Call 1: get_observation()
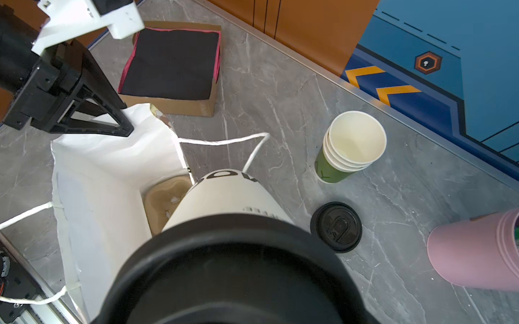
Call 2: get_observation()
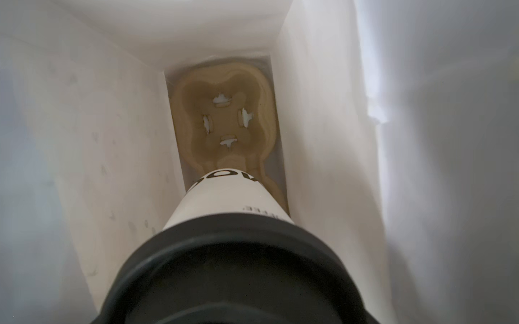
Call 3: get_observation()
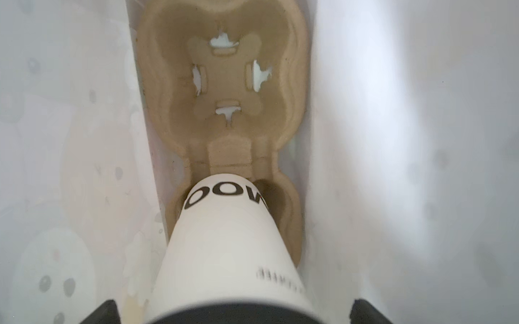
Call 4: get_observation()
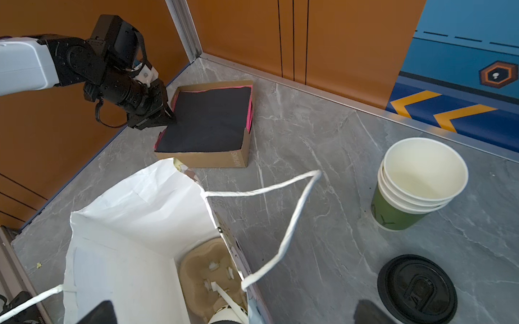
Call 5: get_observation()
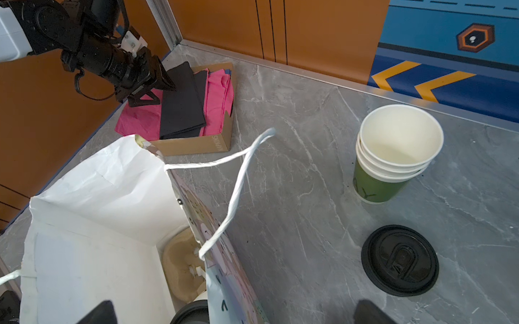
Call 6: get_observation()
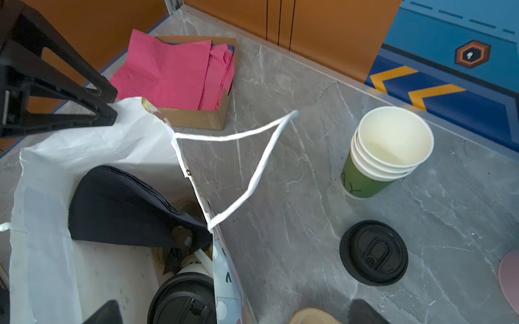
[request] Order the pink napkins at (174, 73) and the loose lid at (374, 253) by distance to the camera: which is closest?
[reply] The loose lid.
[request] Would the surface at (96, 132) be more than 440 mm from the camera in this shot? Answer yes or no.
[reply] No.
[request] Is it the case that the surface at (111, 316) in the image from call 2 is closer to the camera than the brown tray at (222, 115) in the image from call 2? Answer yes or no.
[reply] Yes.
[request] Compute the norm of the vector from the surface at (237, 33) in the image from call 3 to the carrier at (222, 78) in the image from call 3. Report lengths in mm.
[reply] 30 mm.
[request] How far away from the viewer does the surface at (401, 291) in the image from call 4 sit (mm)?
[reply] 345 mm.
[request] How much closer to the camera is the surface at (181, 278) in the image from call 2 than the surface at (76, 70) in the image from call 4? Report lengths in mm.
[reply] 275 mm.
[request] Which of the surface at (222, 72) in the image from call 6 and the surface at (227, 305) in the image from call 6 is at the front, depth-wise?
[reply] The surface at (227, 305) in the image from call 6.
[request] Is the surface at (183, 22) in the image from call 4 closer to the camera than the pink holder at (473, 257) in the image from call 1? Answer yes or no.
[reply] No.
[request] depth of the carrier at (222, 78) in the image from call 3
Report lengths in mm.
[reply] 184 mm.
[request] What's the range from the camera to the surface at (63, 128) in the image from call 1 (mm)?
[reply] 216 mm.
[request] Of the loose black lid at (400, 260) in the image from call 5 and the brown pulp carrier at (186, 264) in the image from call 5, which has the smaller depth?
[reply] The loose black lid.
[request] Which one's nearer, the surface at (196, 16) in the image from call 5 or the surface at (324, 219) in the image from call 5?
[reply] The surface at (324, 219) in the image from call 5.
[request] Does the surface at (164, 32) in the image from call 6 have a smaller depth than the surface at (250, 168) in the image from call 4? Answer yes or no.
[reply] No.
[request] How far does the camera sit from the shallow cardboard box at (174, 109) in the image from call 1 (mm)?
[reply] 542 mm.
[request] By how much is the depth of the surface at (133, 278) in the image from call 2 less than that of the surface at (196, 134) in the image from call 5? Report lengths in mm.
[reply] 455 mm.
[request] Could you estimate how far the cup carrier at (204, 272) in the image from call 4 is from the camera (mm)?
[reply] 405 mm.
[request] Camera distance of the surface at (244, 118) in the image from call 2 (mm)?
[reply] 240 mm.
